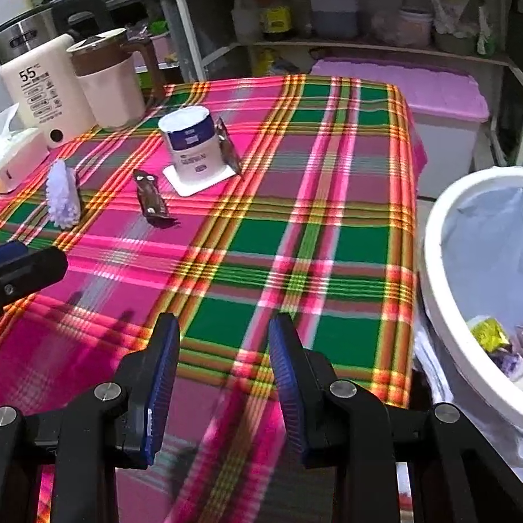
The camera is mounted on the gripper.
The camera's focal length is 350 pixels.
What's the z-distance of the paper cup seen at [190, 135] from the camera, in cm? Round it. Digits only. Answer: 29
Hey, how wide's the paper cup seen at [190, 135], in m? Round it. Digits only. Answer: 0.04
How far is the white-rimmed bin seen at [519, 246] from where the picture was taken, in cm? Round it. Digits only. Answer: 25
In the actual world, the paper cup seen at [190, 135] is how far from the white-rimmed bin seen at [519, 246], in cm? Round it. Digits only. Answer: 33
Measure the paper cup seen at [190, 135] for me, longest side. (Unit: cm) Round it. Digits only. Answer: 7
